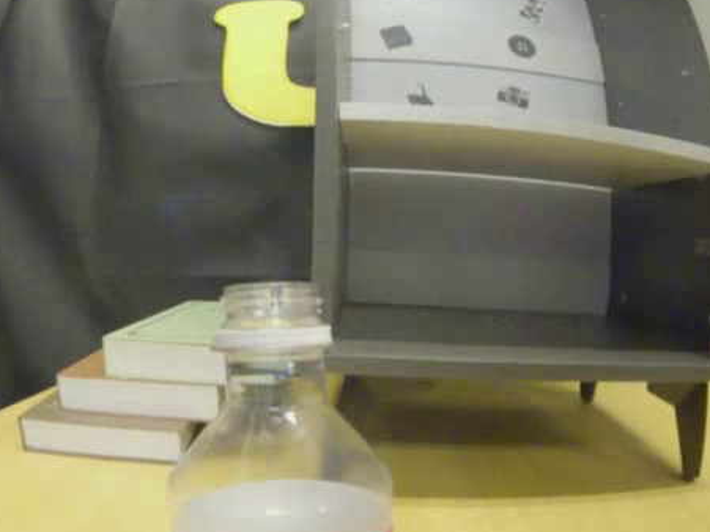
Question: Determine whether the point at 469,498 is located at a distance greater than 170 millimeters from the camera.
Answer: Yes

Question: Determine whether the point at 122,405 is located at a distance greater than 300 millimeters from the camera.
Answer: Yes

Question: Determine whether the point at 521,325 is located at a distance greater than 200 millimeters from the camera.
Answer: Yes

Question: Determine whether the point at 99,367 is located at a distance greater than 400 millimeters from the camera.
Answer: Yes

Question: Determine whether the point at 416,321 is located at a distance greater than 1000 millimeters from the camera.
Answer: No

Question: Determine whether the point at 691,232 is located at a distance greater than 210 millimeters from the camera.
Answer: Yes

